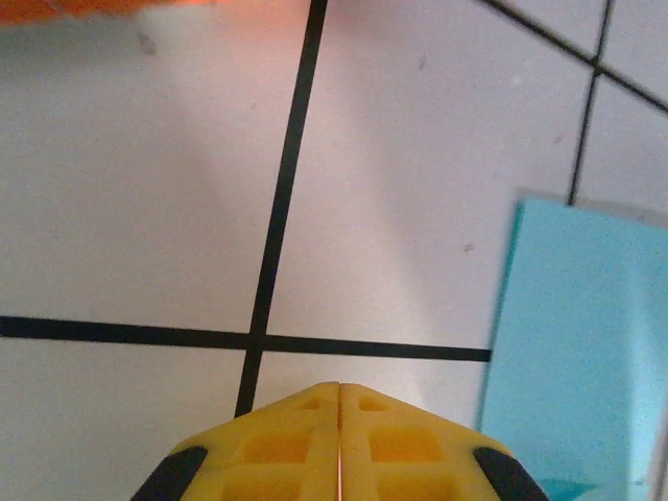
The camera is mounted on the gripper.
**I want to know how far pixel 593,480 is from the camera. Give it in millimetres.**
161

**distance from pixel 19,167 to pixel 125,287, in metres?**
0.028

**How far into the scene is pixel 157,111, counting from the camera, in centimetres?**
8.1

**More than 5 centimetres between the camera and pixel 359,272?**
yes

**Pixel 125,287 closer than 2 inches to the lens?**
no

